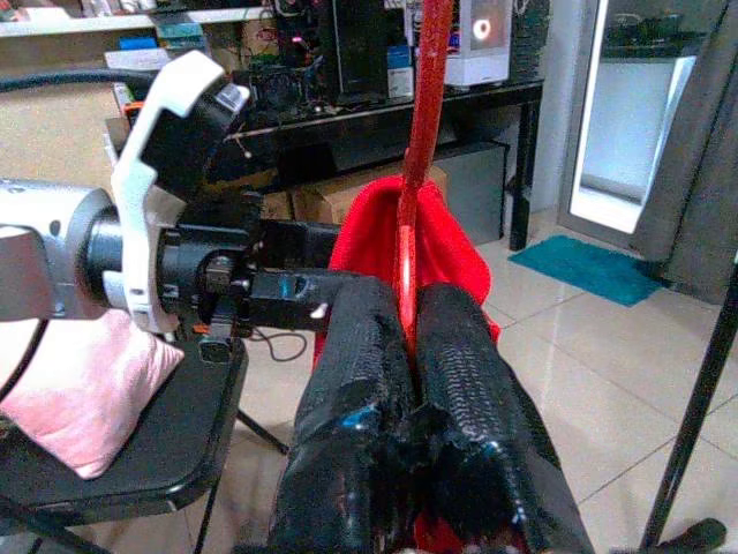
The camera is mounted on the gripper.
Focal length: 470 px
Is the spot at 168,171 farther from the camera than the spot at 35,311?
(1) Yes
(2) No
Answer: (2) No
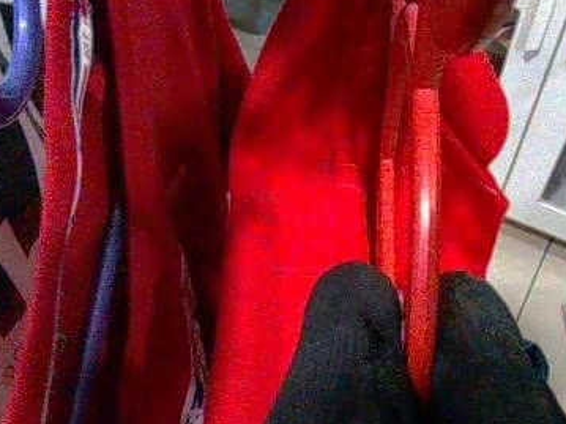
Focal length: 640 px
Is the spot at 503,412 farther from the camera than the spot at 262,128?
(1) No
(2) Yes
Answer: (1) No
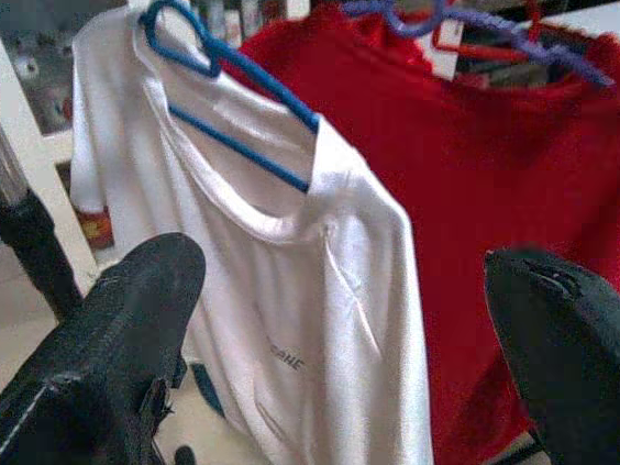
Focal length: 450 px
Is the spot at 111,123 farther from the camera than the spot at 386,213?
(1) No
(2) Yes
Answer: (2) Yes
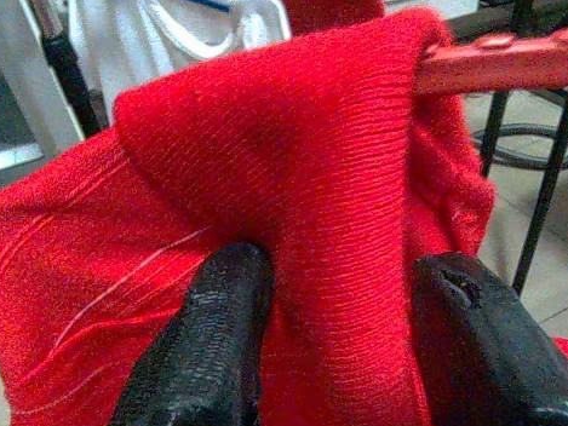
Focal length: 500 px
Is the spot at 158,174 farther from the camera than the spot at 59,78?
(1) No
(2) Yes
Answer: (1) No
